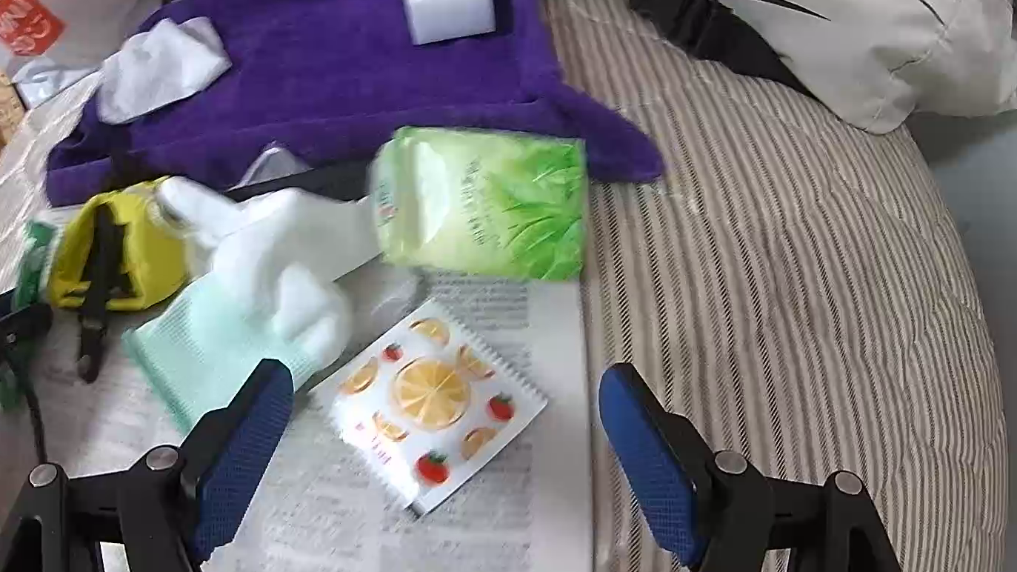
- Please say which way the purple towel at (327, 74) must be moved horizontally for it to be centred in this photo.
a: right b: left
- a
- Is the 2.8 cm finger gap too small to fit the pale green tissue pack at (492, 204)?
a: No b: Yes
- b
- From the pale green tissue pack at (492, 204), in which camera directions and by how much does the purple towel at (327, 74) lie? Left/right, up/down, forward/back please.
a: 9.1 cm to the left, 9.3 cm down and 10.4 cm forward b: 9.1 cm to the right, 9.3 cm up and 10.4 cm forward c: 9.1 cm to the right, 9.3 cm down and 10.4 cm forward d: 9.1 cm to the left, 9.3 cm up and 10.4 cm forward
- d
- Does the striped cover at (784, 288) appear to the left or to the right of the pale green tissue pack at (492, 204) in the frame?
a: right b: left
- a
